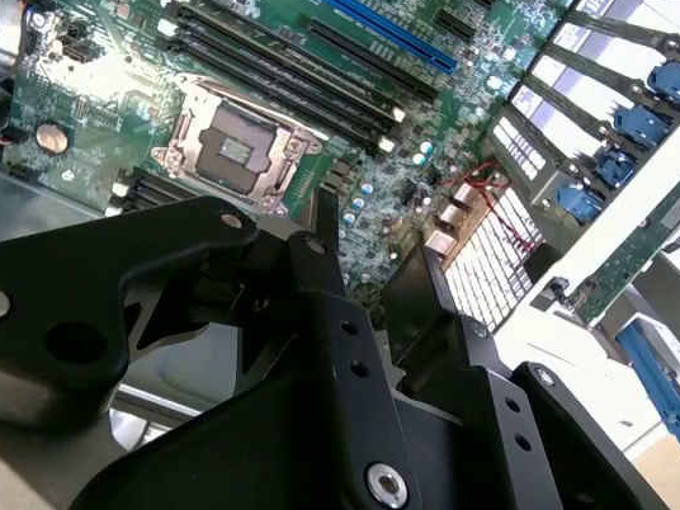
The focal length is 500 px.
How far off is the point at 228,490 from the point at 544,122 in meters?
0.262

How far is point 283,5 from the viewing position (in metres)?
0.298

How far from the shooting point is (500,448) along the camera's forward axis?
0.079 m

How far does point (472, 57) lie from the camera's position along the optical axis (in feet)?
1.010

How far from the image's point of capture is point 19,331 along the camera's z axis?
0.062 m

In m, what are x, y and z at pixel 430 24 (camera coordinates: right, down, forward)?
(0.055, -0.139, 0.301)

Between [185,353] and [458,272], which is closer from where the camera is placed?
[185,353]

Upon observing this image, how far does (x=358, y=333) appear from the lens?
0.289ft

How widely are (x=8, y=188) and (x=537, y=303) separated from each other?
1.132ft

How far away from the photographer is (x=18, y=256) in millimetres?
72

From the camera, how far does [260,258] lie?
11.1cm

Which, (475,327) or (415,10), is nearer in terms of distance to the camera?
(475,327)

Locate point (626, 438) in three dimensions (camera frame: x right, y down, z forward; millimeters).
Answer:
(304, 195, 521)

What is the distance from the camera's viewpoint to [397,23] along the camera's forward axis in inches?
11.87

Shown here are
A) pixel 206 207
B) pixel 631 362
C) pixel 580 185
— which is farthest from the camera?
pixel 631 362

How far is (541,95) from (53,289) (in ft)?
0.925

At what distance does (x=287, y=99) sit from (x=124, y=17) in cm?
10.7

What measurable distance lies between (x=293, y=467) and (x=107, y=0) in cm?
32.3

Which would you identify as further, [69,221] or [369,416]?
[69,221]

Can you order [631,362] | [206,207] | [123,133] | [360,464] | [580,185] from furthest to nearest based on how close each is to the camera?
1. [631,362]
2. [123,133]
3. [580,185]
4. [206,207]
5. [360,464]

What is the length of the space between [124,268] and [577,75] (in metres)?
0.256

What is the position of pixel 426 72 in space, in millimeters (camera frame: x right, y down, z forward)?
(55, -115, 315)

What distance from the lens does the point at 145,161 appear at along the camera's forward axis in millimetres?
350
